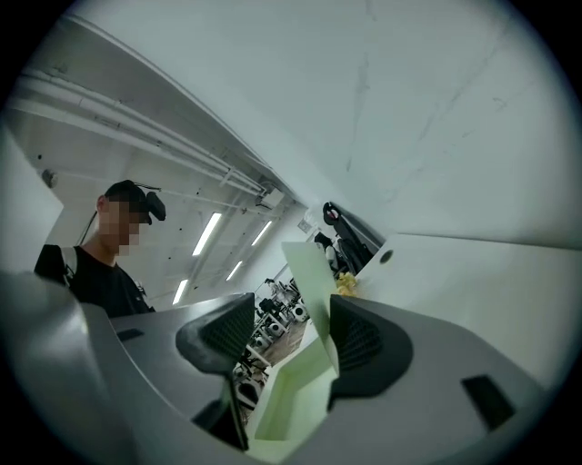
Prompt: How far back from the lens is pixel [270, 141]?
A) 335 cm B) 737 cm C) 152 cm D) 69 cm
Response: D

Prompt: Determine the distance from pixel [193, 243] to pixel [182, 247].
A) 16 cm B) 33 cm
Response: B

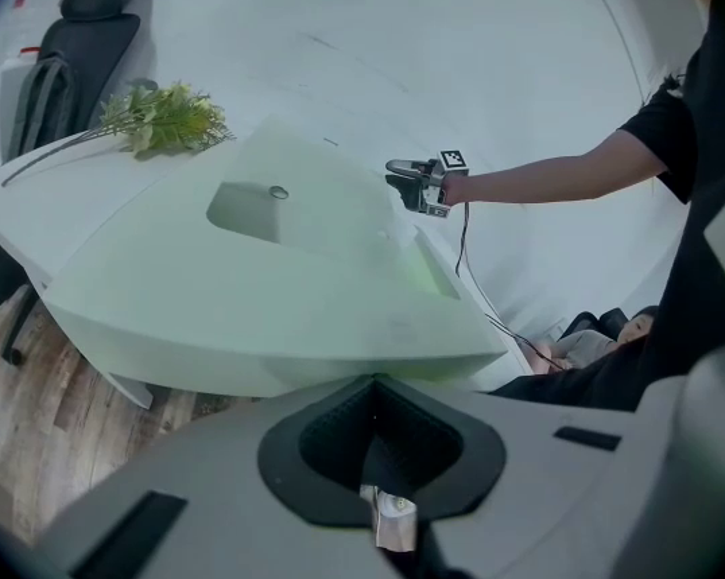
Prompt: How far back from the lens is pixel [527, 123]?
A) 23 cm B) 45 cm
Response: B

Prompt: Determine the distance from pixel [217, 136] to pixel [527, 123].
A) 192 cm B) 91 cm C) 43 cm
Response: B

